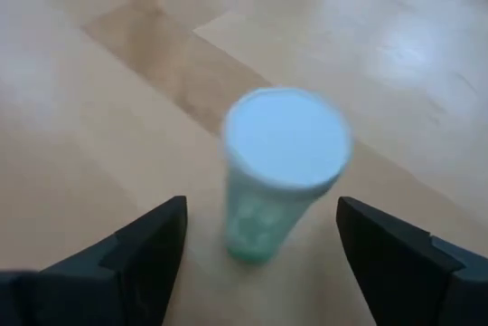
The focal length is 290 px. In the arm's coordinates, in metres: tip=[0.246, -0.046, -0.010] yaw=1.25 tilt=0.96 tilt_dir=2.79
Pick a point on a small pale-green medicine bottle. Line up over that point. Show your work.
Small pale-green medicine bottle: at (281, 172)
Where the gripper would land: (265, 211)
Offset right in the picture ≈ -0.004 m
Offset up in the picture ≈ -0.016 m (measured in the arm's xy plane; from this camera angle, the point appears above the landing spot)
Picture right, in the arm's axes = (cos(yaw), sin(yaw)) = (cos(1.25), sin(1.25)) = (0.315, 0.949)
Picture up, in the arm's axes = (-sin(yaw), cos(yaw)) = (-0.949, 0.315)
Move = offset right × picture right + offset up × picture up = -0.004 × (0.315, 0.949) + (-0.016) × (-0.949, 0.315) = (0.014, -0.009) m
New position = tip + move = (0.246, -0.046) + (0.014, -0.009) = (0.260, -0.055) m
Length of the move = √(0.014² + (-0.009)²) = 0.017 m
Lined up already (within 0.02 m)? 0.017 < 0.02, so yes
